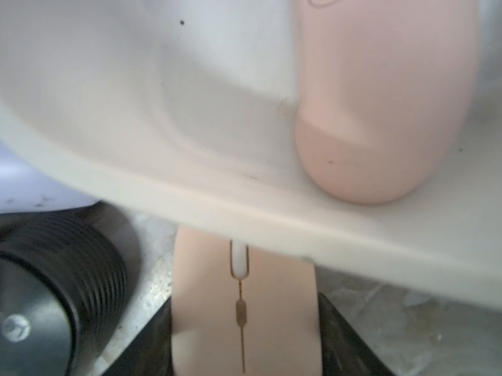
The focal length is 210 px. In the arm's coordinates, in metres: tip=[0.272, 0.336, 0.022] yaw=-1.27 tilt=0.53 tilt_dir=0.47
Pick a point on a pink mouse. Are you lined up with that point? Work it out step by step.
Pink mouse: at (244, 309)
Where the gripper would land: (248, 307)
Gap right in the picture ≈ 0.000 m
Gap up in the picture ≈ 0.008 m
Picture right, in the arm's axes = (cos(yaw), sin(yaw)) = (cos(-1.27), sin(-1.27)) = (0.296, -0.955)
Picture up, in the arm's axes = (-sin(yaw), cos(yaw)) = (0.955, 0.296)
Move = gap right × picture right + gap up × picture up = 0.000 × (0.296, -0.955) + 0.008 × (0.955, 0.296) = (0.008, 0.002) m
New position = tip + move = (0.272, 0.336) + (0.008, 0.002) = (0.280, 0.338) m
Distance to move = √(0.008² + 0.002²) = 0.008 m
Lined up (within 0.02 m)? 0.008 < 0.02, so yes
